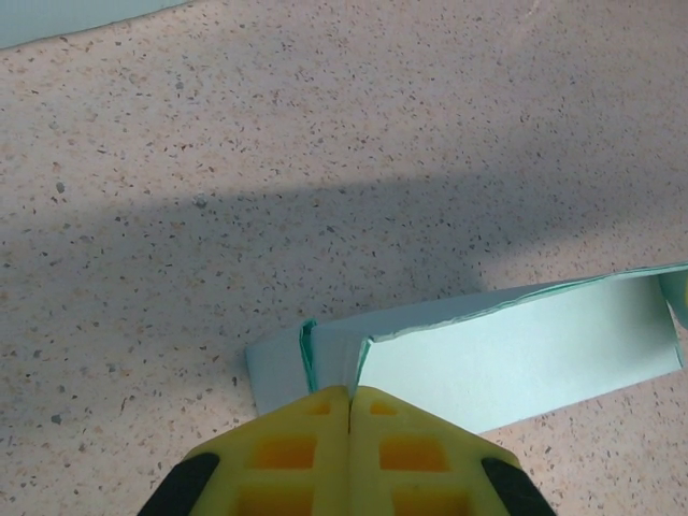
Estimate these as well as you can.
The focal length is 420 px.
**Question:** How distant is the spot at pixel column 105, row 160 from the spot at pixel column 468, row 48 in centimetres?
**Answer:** ~27.7 centimetres.

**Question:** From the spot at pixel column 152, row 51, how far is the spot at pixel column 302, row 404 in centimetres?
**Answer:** ~23.6 centimetres.

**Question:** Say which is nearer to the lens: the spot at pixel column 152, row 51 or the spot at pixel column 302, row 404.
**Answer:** The spot at pixel column 302, row 404.

